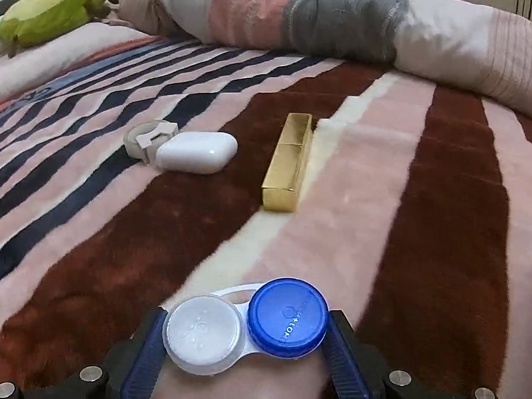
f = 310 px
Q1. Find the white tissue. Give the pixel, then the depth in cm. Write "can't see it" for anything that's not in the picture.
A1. can't see it

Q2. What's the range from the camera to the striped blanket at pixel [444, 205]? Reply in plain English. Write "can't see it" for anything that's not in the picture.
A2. Judging by eye, the striped blanket at pixel [444, 205] is 15.9 cm from the camera.

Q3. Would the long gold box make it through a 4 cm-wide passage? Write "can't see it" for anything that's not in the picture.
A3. Yes

